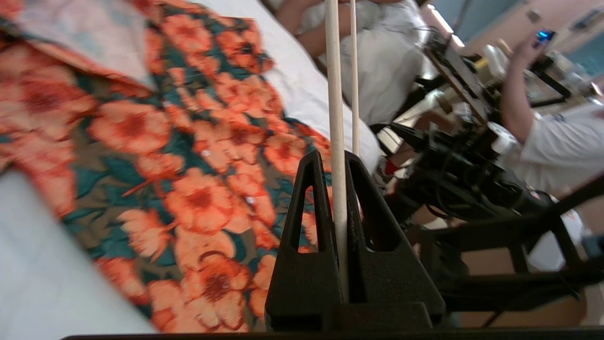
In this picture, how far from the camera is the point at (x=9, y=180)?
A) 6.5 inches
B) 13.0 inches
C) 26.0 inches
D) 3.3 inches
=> B) 13.0 inches
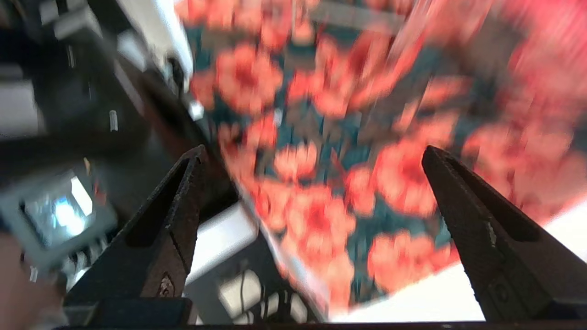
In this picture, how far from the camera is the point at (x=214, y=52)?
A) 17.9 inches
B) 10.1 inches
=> A) 17.9 inches
